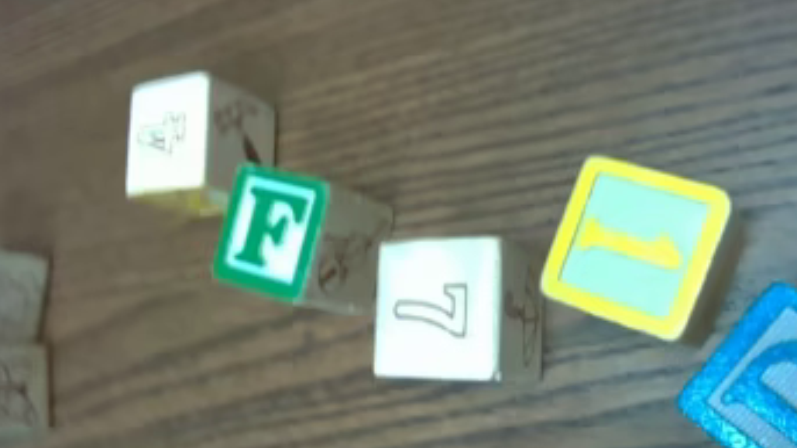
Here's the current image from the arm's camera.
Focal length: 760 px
1. Check whether the width of the cream cube at (458, 321) is under 4 inches.
yep
2. The yellowish cube at (644, 221) less wide than 2.5 inches?
yep
